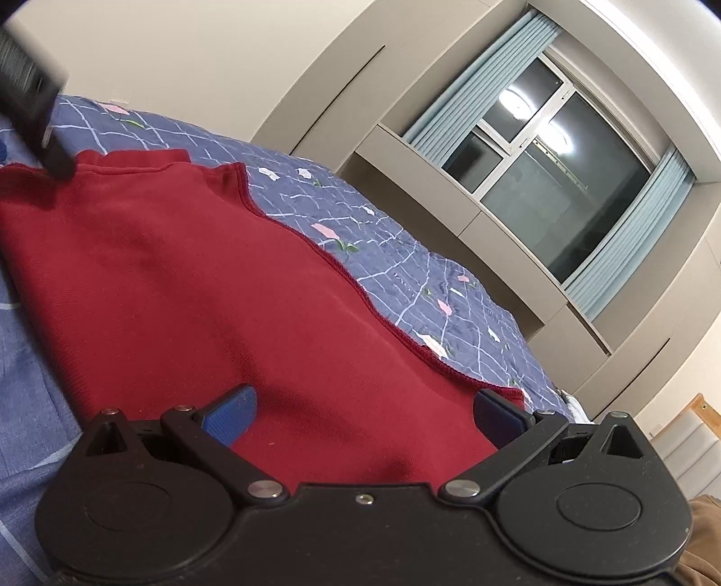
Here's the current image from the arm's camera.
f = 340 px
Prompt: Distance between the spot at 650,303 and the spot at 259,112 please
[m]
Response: 2.53

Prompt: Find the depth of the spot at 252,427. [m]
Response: 0.13

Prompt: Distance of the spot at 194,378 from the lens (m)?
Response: 0.13

